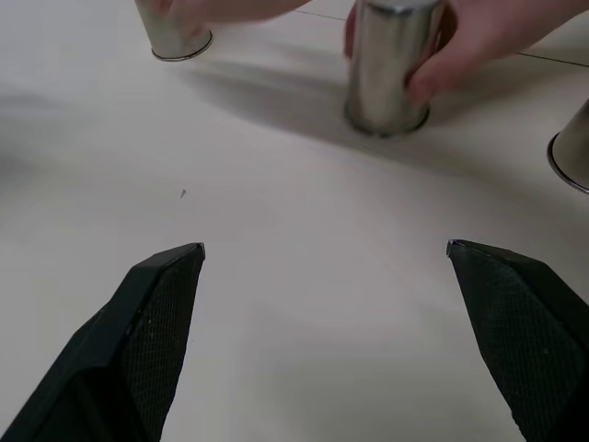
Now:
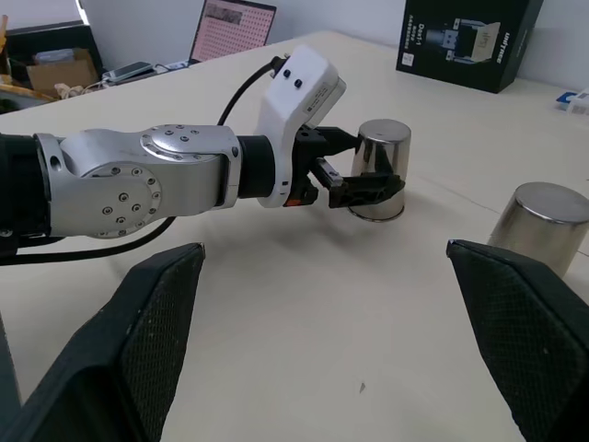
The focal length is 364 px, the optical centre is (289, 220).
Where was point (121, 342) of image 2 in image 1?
on the gripper
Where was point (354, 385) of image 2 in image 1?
[170, 198]
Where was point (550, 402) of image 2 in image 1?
on the gripper
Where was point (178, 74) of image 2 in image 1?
out of view
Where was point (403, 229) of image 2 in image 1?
[219, 57]
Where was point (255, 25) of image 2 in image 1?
out of view
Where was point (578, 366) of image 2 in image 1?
on the gripper
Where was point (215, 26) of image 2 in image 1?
out of view
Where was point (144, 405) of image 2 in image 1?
on the gripper
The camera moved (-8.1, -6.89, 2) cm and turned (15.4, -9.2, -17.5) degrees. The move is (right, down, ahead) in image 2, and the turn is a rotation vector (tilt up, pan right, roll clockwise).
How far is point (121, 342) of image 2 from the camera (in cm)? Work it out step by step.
Match in image 1: it moves with the camera, so can't triangulate
Estimated depth ≈ 5.9 cm
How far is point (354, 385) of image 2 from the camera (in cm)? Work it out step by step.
Match in image 1: (170, 198)
Lens distortion: small
With the camera's turn undone = (170, 198) rotated by (-15.4, 9.2, 17.5) degrees = (228, 269)
Parallax in x = 228 − 354 = -126 px
Pixels from centre = 228 − 289 = -61 px
Depth = (focal length × move right − pixels from centre × move ahead) ÷ parallax = (364 × (-8.1) − (-61) × 2) ÷ (-126) = (-2948.4 − (-122)) ÷ (-126) = -2826.4 ÷ (-126) = 22.4 cm
